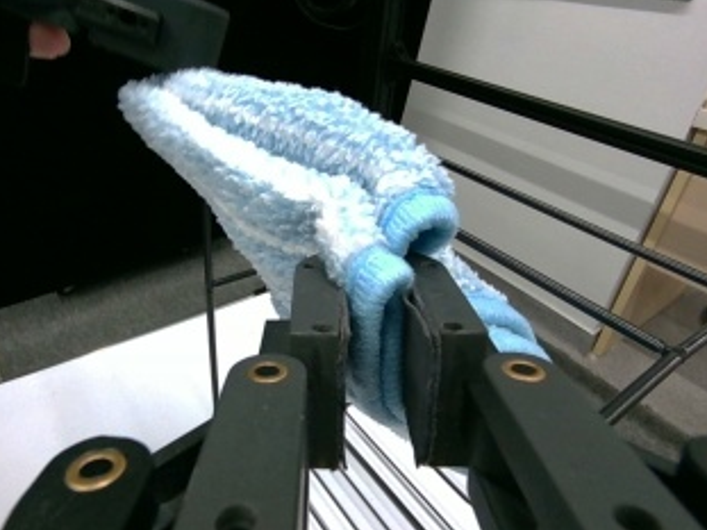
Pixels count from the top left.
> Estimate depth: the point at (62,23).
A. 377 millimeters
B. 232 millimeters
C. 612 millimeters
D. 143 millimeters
D
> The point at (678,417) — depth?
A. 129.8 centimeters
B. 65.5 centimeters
A
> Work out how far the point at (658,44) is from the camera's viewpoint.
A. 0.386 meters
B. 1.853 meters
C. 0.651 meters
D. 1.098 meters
D
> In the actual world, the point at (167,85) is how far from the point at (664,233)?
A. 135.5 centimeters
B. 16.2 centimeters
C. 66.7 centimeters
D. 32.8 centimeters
A
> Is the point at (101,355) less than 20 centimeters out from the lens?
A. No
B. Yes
A
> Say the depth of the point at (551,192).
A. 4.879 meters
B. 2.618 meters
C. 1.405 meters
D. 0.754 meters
C
